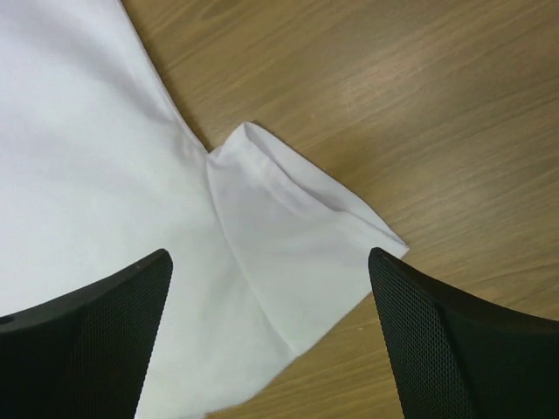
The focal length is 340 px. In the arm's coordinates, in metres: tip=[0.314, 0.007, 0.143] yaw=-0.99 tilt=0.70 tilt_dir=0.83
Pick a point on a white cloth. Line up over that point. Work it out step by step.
White cloth: pixel (109, 181)
Where the gripper would land: (307, 204)
Error right in the image ≈ -0.175 m
Error up in the image ≈ 0.016 m
Image right, in the arm's axes = (cos(yaw), sin(yaw)) = (cos(-0.99), sin(-0.99)) = (0.549, -0.836)
Image up, in the arm's axes = (-sin(yaw), cos(yaw)) = (0.836, 0.549)
Move = error right * image right + error up * image up = -0.175 * (0.549, -0.836) + 0.016 * (0.836, 0.549) = (-0.083, 0.155) m
Target = tip + move = (0.314, 0.007) + (-0.083, 0.155) = (0.231, 0.162) m
Length of the move = sqrt((-0.083)^2 + 0.155^2) = 0.176 m
Already lined up (within 0.02 m)? 0.176 >= 0.02, so no
